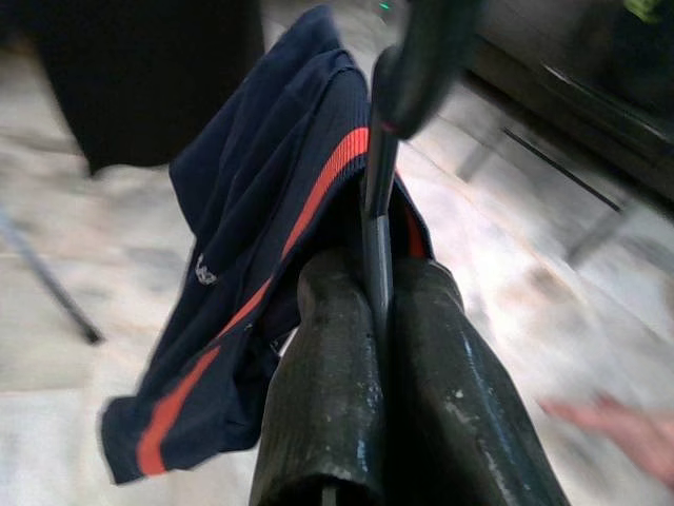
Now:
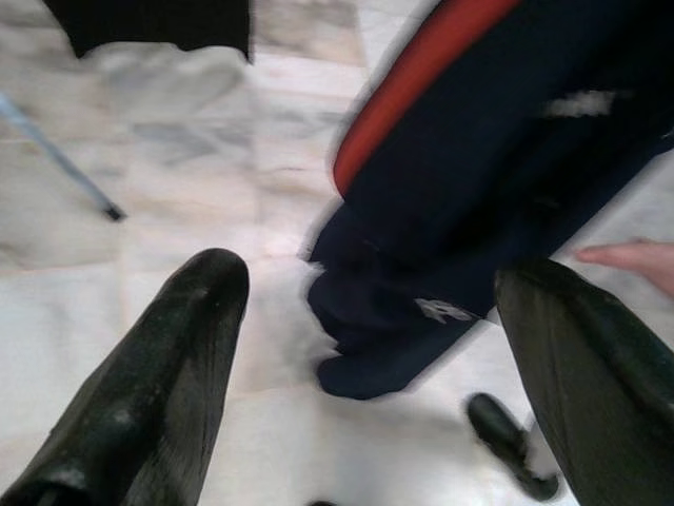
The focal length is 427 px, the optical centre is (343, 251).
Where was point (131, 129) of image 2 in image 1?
[125, 252]
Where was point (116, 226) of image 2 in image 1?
[92, 349]
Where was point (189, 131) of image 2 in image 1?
[180, 258]
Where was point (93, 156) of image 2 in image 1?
[82, 276]
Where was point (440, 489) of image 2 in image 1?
out of view
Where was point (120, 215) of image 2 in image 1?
[99, 338]
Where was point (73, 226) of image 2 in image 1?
[47, 346]
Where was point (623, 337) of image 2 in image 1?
on the gripper
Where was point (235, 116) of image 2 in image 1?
hidden
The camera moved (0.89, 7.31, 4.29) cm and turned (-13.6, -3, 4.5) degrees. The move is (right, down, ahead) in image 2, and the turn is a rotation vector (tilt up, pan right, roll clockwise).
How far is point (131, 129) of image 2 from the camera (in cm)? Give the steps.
In image 1: (125, 252)
Lens distortion: small
Corrected for the turn = (125, 252) rotated by (13.6, 3, -4.5) degrees = (145, 167)
Disparity in y = 167 - 129 = 38 px
Pixels from centre = 167 - 251 = -84 px
Depth = (focal length * move down - pixels from centre * move ahead) / disparity = (427 * 7.31 - (-84) * 4.29) / 38 = (3121.37 - (-360.36)) / 38 = 3481.73 / 38 = 91.6 cm
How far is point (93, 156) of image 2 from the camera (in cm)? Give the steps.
In image 1: (82, 276)
Lens distortion: small
Corrected for the turn = (82, 276) rotated by (13.6, 3, -4.5) degrees = (108, 194)
Disparity in y = 194 - 156 = 38 px
Pixels from centre = 194 - 251 = -57 px
Depth = (focal length * move down - pixels from centre * move ahead) / disparity = (427 * 7.31 - (-57) * 4.29) / 38 = (3121.37 - (-244.53)) / 38 = 3365.9 / 38 = 88.6 cm
